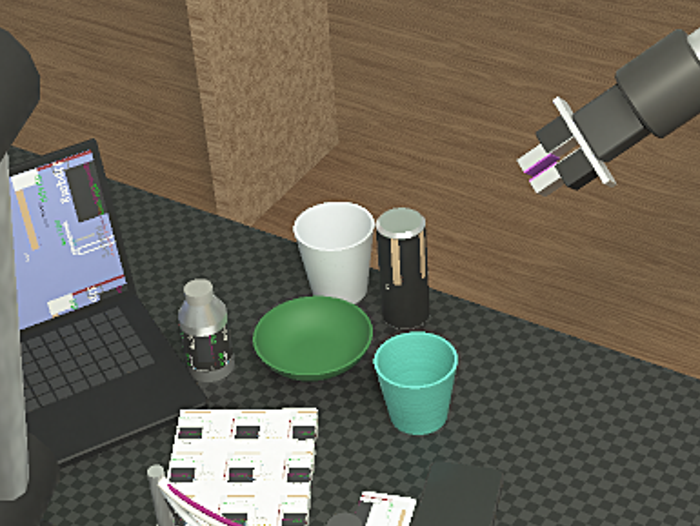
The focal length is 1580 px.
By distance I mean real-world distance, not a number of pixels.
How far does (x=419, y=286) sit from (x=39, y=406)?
16.77 inches

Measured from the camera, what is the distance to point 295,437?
160.3cm

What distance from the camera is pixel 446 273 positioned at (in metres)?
2.91

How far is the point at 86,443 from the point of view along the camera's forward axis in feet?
5.33

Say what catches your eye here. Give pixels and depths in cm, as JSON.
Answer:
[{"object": "bottle", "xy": [206, 333], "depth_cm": 166.2}, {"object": "can", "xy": [402, 268], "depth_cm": 169.1}, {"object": "bowl", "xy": [313, 337], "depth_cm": 174.3}]

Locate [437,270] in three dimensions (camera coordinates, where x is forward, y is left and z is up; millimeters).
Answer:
(2918, -160, -13)

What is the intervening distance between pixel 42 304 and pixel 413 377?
0.43m

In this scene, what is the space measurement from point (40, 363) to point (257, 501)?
13.20 inches

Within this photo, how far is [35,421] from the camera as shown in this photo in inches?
65.19

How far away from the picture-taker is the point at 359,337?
172.4 centimetres

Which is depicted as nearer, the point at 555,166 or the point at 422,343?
the point at 555,166

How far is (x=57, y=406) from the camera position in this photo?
5.483ft

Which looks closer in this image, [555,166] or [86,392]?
[555,166]

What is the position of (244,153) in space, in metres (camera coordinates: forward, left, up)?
(2.961, 0.198, 0.204)

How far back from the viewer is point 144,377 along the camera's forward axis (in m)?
1.70

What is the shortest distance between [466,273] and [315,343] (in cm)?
119.7

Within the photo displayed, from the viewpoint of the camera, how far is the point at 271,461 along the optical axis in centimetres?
157.9
